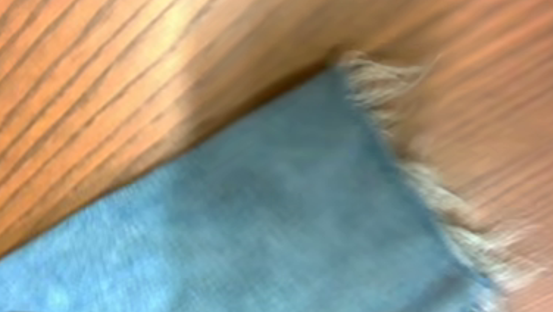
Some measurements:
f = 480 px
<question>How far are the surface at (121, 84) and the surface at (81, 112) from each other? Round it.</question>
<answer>Approximately 2 cm</answer>
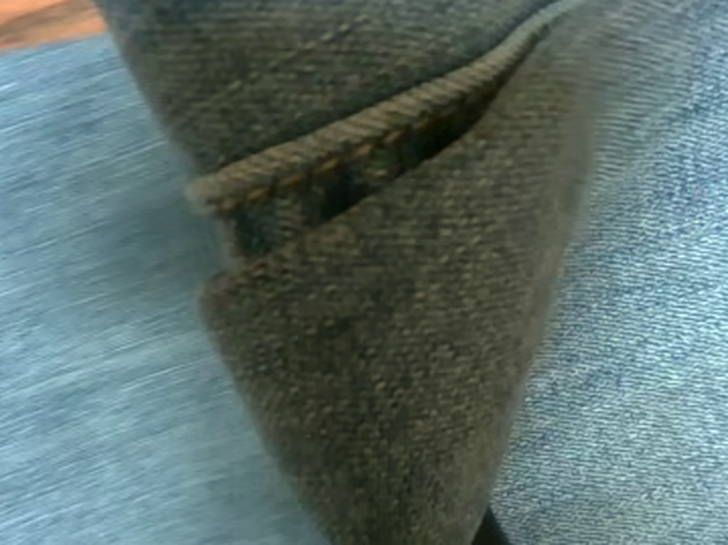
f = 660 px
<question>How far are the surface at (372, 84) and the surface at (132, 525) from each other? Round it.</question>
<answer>Approximately 10 cm</answer>
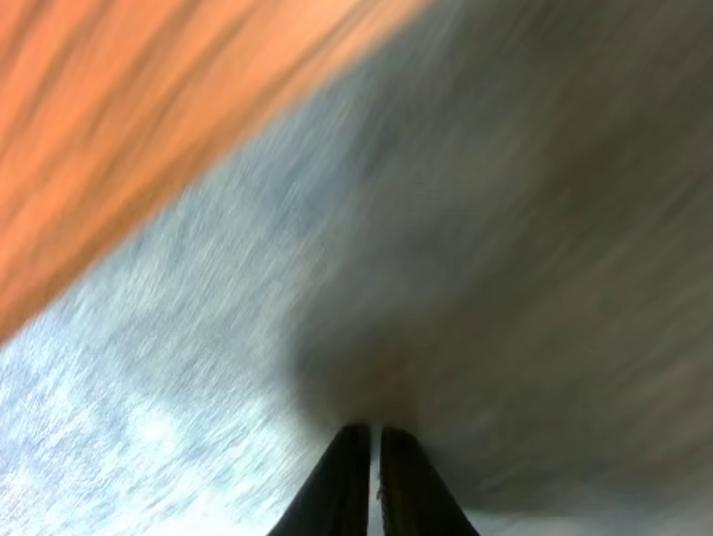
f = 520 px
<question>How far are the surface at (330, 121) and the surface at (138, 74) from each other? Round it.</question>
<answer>Approximately 3 cm</answer>
